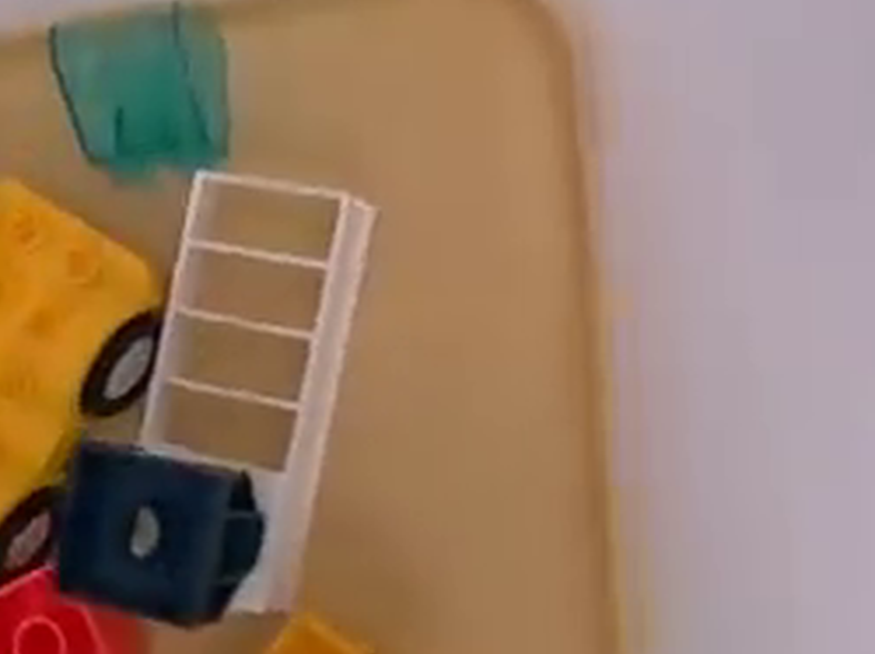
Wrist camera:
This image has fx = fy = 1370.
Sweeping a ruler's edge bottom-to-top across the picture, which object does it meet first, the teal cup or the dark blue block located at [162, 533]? the dark blue block
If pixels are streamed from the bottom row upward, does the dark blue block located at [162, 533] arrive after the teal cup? no
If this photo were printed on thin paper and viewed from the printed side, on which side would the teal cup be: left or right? left
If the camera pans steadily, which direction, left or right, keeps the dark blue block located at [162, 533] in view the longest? left
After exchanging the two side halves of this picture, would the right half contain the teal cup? yes
